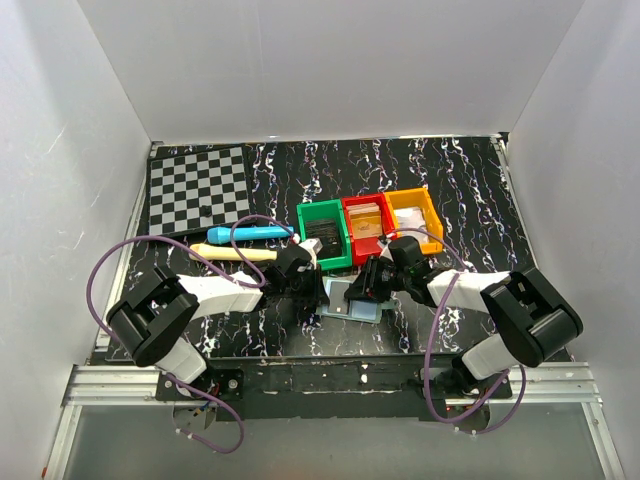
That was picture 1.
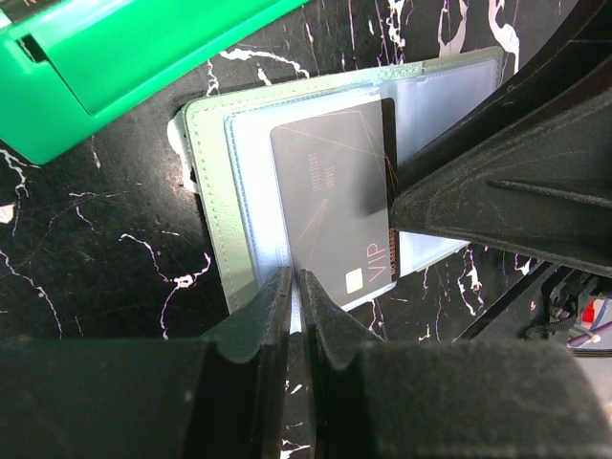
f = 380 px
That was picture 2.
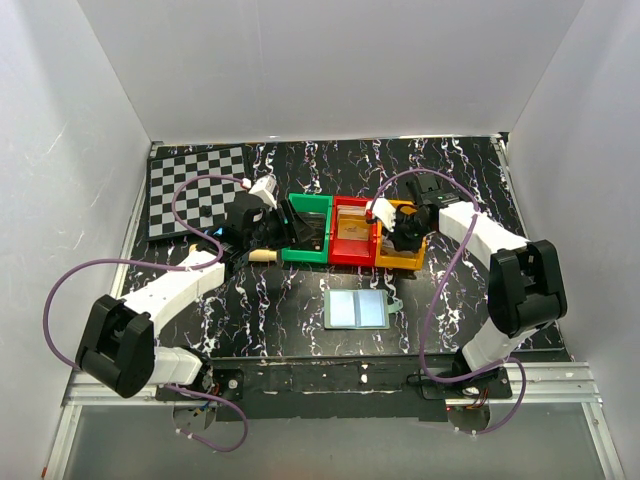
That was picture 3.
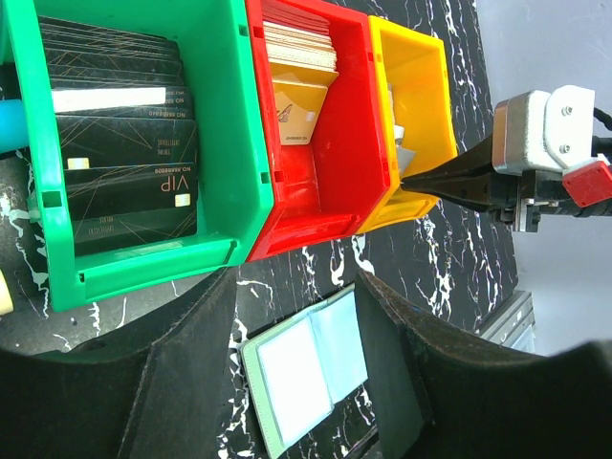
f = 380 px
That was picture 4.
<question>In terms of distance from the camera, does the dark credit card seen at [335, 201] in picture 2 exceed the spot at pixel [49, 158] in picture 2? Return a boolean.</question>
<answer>true</answer>
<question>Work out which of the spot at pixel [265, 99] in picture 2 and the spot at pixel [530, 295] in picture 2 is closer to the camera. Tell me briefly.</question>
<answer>The spot at pixel [265, 99] in picture 2 is closer.</answer>
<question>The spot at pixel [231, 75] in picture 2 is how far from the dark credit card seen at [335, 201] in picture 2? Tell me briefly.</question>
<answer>2 inches or so.</answer>
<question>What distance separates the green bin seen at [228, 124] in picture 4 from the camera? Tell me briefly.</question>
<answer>Estimated at 9 inches.</answer>
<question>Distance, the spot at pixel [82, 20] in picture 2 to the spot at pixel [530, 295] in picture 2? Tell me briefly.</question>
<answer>Close to 14 inches.</answer>
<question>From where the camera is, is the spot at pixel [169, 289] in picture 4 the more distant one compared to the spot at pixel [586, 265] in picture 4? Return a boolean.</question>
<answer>false</answer>
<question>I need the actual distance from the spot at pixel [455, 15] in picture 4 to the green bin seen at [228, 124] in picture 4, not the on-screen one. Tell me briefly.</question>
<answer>Somewhere around 20 inches.</answer>
